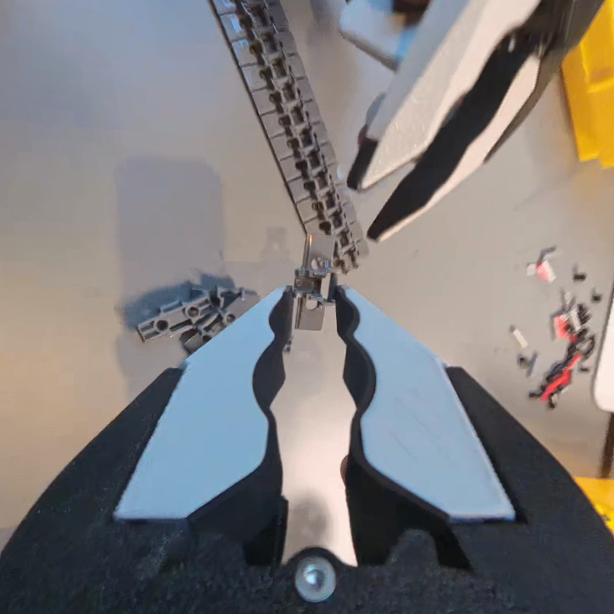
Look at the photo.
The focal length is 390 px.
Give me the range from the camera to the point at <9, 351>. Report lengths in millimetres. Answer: 170
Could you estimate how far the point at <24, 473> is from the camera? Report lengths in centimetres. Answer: 17
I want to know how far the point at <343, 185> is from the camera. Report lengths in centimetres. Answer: 24
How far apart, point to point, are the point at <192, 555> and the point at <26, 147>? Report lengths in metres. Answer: 0.18
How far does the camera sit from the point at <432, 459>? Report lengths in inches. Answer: 3
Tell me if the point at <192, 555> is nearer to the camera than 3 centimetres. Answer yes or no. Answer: No.
